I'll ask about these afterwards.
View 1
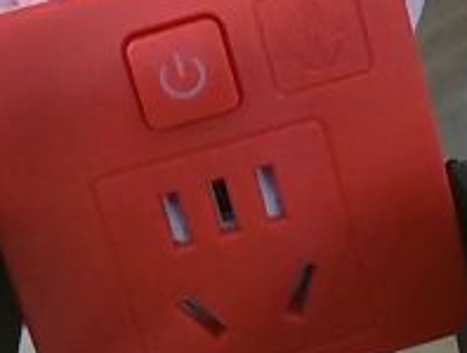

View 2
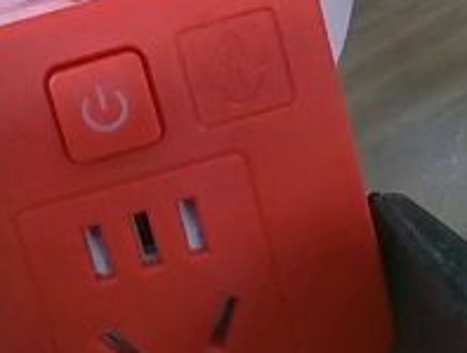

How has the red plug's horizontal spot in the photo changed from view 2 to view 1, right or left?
Right
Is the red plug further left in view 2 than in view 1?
Yes
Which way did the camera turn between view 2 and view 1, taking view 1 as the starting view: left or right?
Right
